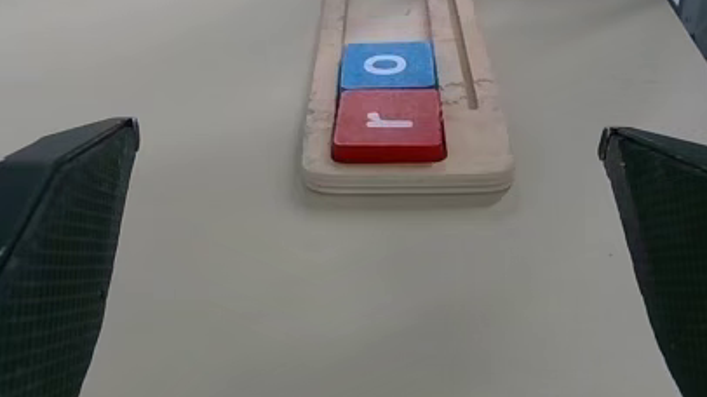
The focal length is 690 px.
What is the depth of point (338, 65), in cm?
24.1
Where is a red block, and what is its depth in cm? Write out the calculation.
Pixel: (383, 126)
Edges: (336, 126), (441, 126)
Apparent size = 441 − 336 = 105 px
Physical size ≈ 3.0 cm
Depth = focal length × physical size ÷ apparent size = 690 × 3.0 ÷ 105 = 19.7 cm
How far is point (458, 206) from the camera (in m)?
0.19
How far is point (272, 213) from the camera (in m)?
0.19
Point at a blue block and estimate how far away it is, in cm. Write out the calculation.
Pixel: (387, 63)
Edges: (341, 66), (433, 64)
Apparent size = √((433 − 341)² + (66 − 64)²) = 92 px
Physical size ≈ 3.1 cm
Depth = focal length × physical size ÷ apparent size = 690 × 3.1 ÷ 92 = 23.2 cm
